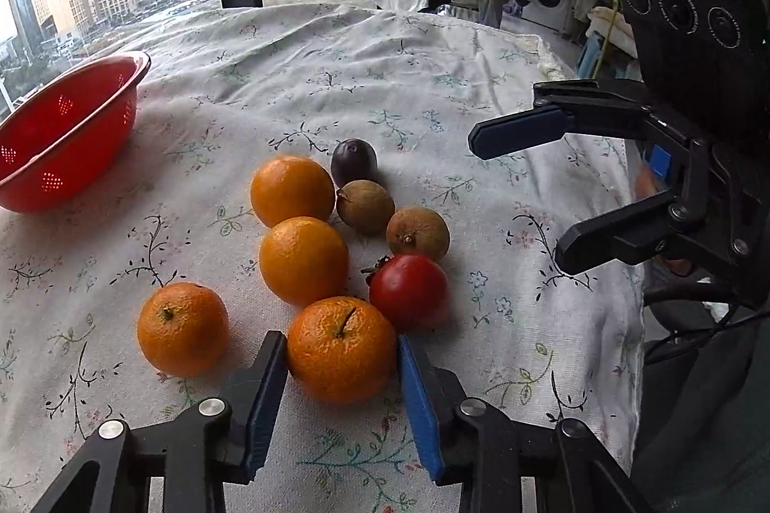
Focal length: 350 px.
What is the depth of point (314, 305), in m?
0.121
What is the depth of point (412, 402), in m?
0.094
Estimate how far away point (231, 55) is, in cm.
33.7
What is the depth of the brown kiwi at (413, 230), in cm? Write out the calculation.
True span ≈ 2.8 cm
Edge pixels: (387, 226), (449, 237)
Apparent span = √((449 − 387)² + (237 − 226)²) = 63 px
Depth = focal length × true span / apparent span = 350 × 2.8 / 63 = 15.6 cm
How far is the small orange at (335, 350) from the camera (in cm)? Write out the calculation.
True span ≈ 3.6 cm
Edge pixels: (287, 350), (395, 350)
Apparent span = 395 − 287 = 108 px
Depth = focal length × true span / apparent span = 350 × 3.6 / 108 = 11.7 cm
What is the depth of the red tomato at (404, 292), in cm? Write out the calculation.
True span ≈ 3.1 cm
Edge pixels: (369, 296), (448, 289)
Apparent span = √((448 − 369)² + (296 − 289)²) = 79 px
Depth = focal length × true span / apparent span = 350 × 3.1 / 79 = 13.7 cm
